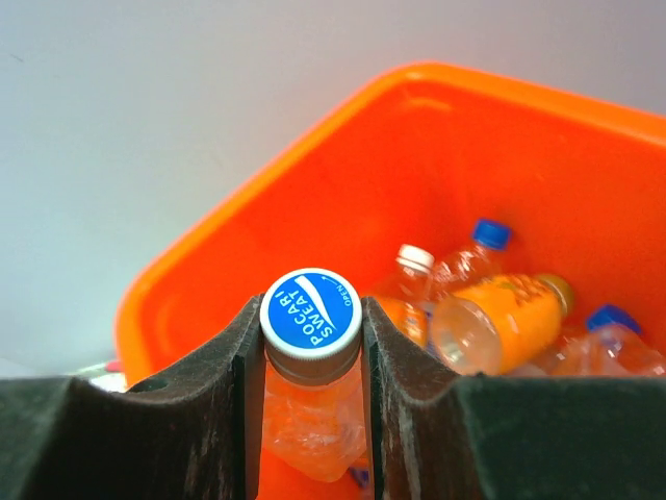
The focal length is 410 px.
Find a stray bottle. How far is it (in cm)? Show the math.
Pixel: (495, 323)
Opposite edges: (487, 281), (521, 363)
Size in pixels = sqrt((521 - 487)^2 + (363 - 281)^2) = 89 px
Actual size: about 5.9 cm
Depth = focal length * actual size / size in pixels = 410 * 5.9 / 89 = 27.2 cm
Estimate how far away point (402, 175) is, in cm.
35.9
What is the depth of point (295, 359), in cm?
11.4
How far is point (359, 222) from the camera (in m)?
0.36
